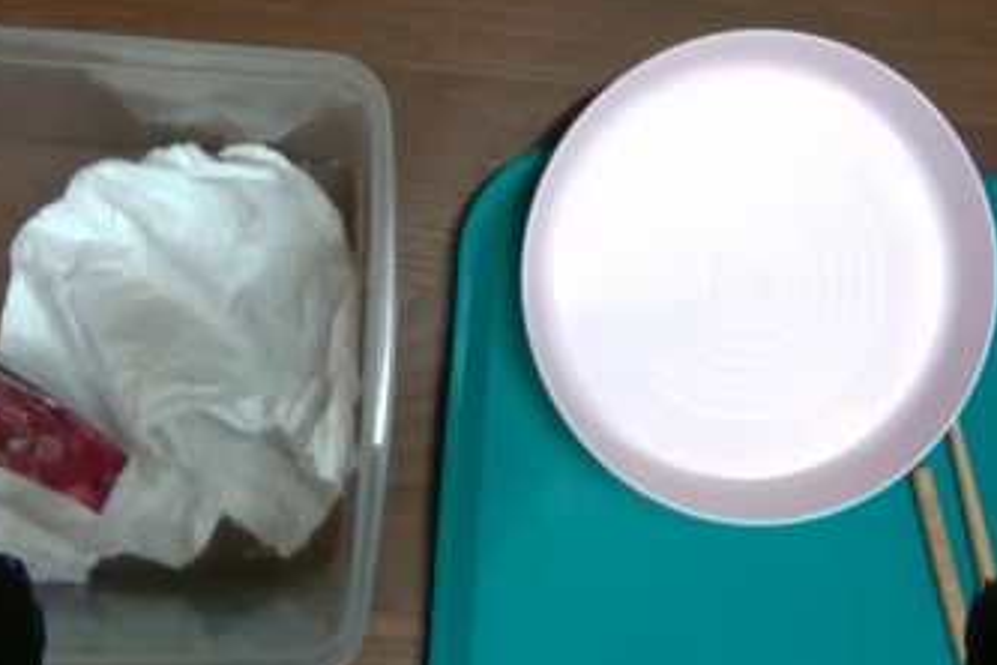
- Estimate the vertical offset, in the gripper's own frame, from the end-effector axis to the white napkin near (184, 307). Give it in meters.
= down by 0.093
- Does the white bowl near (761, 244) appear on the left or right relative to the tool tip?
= right
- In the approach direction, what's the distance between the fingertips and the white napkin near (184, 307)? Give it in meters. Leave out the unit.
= 0.235
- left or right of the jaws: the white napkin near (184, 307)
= left
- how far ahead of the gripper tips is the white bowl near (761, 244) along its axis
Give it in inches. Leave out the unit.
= 11.2
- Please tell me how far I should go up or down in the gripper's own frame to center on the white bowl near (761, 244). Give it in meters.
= down by 0.091
